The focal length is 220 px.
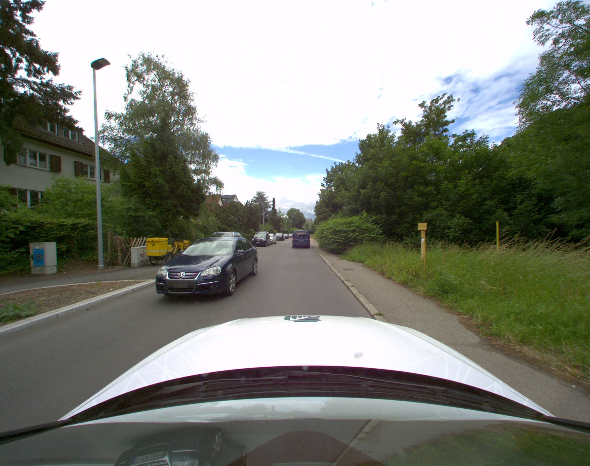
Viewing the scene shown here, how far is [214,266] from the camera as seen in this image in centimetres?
553

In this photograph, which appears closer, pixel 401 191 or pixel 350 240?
pixel 350 240

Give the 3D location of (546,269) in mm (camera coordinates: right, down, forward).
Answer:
(4678, 700, 4167)

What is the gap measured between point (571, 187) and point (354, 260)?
8283 mm

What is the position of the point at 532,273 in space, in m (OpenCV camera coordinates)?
(4.62, 0.81, 4.36)

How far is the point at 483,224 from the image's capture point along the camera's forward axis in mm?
11640

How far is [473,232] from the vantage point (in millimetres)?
11518

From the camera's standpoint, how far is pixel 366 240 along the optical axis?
45.5 feet

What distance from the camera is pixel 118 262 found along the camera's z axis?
9.37 m

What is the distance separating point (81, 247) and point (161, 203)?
3840 millimetres

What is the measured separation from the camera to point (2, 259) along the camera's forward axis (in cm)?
761

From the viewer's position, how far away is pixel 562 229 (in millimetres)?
10073

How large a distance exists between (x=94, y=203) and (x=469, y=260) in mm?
14401

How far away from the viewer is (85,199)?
9407 mm

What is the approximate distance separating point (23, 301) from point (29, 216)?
6803 millimetres

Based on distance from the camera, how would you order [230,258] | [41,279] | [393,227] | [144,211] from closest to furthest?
[230,258] → [41,279] → [144,211] → [393,227]

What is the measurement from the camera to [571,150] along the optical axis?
7354 millimetres

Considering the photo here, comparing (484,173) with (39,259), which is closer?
(39,259)

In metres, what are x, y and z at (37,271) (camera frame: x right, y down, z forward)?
(-9.34, 1.39, 7.87)

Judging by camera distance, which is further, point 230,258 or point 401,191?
point 401,191

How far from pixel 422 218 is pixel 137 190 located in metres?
17.1

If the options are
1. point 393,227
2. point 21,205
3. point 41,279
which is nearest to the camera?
point 41,279

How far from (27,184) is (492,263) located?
26.5 meters
